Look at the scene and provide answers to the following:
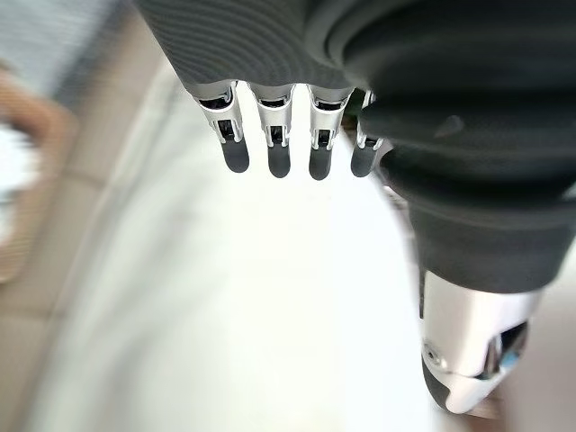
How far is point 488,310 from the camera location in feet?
0.22

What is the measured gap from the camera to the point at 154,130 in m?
0.58

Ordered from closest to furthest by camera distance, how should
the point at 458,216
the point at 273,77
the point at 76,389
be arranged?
the point at 458,216
the point at 273,77
the point at 76,389

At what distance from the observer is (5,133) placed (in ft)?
1.39

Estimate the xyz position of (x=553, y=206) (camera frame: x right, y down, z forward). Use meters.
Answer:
(0.047, -0.005, 0.051)

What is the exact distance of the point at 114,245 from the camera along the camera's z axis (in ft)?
1.48

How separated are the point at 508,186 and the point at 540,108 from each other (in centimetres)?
1.4

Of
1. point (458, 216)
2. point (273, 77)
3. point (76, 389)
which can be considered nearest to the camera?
point (458, 216)

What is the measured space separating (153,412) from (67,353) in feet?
0.52

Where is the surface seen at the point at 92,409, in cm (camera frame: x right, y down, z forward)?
(-24.4, 21.3, 34.0)

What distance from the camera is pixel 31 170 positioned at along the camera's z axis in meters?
0.42

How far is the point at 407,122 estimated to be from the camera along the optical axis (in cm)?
5.6

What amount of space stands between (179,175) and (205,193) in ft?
0.21

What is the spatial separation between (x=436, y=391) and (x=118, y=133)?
62.4cm

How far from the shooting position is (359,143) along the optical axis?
14.2 centimetres

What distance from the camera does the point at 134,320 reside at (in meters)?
0.39

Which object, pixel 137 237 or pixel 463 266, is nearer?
pixel 463 266

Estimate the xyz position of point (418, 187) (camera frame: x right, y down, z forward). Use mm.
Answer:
(27, -10, 63)

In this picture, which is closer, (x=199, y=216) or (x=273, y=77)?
(x=273, y=77)

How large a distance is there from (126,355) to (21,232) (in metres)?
0.23

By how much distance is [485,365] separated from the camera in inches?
3.05

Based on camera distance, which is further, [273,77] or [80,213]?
[80,213]

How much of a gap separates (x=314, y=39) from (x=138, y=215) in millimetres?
479
